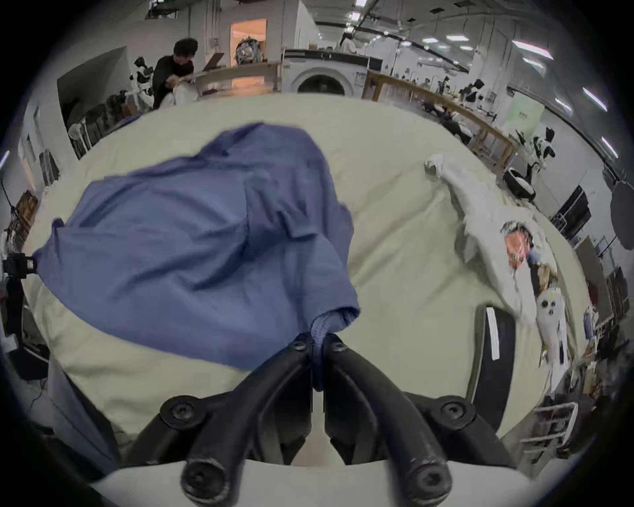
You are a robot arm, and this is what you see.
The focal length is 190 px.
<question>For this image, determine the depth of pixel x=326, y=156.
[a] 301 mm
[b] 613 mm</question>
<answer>a</answer>
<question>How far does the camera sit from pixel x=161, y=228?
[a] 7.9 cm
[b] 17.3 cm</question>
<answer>b</answer>
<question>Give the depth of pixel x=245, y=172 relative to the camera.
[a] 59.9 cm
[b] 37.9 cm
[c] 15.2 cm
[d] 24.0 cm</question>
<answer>d</answer>
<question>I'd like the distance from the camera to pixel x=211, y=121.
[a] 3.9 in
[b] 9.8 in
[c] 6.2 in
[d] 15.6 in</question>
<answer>d</answer>
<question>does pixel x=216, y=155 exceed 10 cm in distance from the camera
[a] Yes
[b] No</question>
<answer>a</answer>
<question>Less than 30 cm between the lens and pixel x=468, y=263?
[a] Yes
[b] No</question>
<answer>a</answer>
